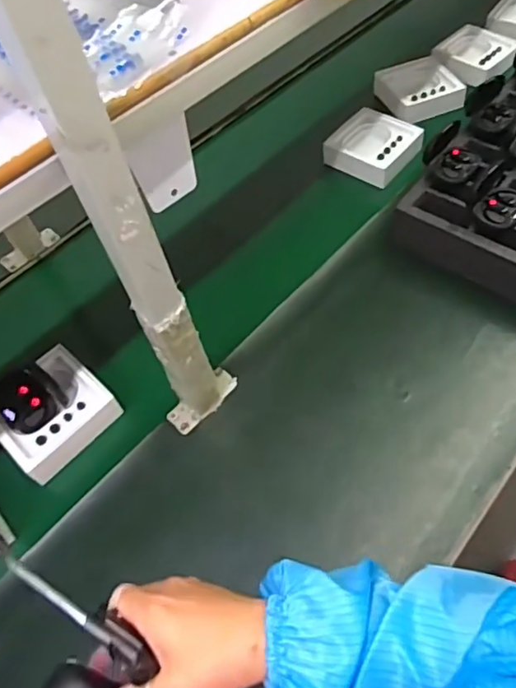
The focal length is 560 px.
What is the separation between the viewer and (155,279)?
1.781 ft

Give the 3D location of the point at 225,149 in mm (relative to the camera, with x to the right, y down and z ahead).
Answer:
(-67, -412, 1142)

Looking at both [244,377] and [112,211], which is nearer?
[112,211]

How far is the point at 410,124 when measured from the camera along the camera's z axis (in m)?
1.006

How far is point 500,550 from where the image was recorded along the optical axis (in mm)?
1393

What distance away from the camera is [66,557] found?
72.2 centimetres

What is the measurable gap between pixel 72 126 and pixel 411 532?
604 millimetres

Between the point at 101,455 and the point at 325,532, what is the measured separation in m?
0.323

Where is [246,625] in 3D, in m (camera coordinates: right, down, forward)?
(-0.006, 0.178, 0.388)

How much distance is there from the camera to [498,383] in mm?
755

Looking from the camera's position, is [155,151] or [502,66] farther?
[502,66]

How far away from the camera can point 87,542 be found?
73.6 cm

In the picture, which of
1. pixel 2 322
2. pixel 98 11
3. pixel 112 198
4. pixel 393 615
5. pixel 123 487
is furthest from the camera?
pixel 2 322

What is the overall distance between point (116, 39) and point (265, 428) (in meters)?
0.516

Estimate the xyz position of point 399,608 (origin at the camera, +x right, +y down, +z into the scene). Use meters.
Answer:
(0.092, 0.167, 0.380)

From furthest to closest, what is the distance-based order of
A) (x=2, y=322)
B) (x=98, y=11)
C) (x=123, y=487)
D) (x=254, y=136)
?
(x=254, y=136) → (x=2, y=322) → (x=123, y=487) → (x=98, y=11)

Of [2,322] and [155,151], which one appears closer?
[155,151]

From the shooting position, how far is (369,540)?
0.731m

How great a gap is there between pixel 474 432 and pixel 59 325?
0.705 metres

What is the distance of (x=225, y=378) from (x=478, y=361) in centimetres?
35.4

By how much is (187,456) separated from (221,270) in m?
0.350

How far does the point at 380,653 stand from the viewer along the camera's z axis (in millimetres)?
367

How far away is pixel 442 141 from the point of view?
0.834 m
